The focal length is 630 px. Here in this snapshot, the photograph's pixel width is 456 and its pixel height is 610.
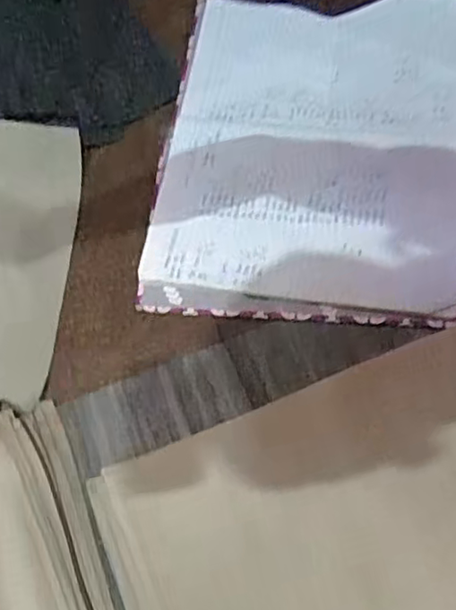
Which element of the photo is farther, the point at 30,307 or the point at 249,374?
the point at 30,307

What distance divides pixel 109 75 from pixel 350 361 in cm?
43.9

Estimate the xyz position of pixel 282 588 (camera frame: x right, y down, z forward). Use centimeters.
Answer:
(4.4, 22.7, 48.3)

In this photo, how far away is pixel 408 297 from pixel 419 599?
10.64 inches

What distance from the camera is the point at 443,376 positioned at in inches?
21.79

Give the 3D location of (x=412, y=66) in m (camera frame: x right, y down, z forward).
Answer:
(0.192, -0.244, 0.720)

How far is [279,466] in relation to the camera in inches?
20.55

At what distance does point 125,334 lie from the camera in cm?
61.2

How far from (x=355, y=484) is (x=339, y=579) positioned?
78 millimetres

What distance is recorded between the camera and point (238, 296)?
61.9cm

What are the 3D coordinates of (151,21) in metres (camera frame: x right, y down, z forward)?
(-0.083, -0.296, 0.730)

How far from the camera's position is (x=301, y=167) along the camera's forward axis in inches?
26.96

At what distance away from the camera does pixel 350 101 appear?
0.72 m

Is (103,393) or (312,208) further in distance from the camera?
(312,208)

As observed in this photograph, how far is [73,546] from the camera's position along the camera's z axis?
0.48 m

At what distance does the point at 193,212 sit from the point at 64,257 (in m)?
0.14

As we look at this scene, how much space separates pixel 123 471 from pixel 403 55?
1.723 ft

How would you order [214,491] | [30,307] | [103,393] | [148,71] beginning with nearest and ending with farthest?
1. [214,491]
2. [103,393]
3. [30,307]
4. [148,71]

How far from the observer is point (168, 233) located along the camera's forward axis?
653 mm

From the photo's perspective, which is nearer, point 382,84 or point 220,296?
point 220,296

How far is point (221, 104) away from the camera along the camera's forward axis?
0.73m

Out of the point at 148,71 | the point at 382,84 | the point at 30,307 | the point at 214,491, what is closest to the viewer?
the point at 214,491

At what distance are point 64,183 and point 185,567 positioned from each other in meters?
0.42
